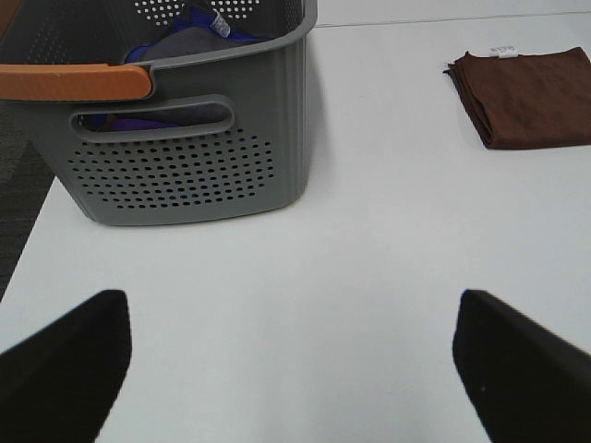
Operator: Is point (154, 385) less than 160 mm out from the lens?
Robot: no
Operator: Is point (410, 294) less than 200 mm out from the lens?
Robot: no
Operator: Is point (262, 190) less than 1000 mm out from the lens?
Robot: yes
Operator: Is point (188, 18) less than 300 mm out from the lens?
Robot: no
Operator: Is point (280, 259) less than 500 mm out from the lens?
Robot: yes
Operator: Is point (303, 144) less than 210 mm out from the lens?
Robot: no
